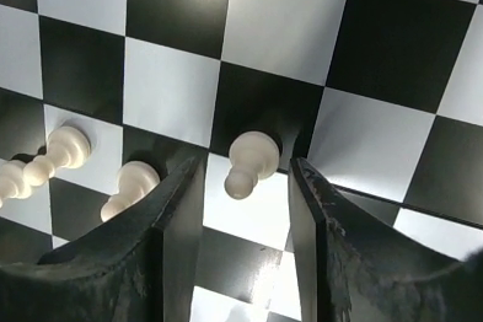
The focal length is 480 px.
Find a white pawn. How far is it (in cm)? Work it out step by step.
Location: (250, 157)
Endpoints: (229, 162), (276, 169)
Apparent span = sqrt((276 - 229)^2 + (169 - 162)^2) = 48 px
True span ≈ 1.4 cm
Distance = focal length * true span / apparent span = 480 * 1.4 / 48 = 14.0 cm
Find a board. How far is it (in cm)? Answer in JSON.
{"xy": [170, 92], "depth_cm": 15.4}
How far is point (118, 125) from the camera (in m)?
0.166
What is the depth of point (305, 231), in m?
0.104
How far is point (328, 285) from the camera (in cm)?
7.5
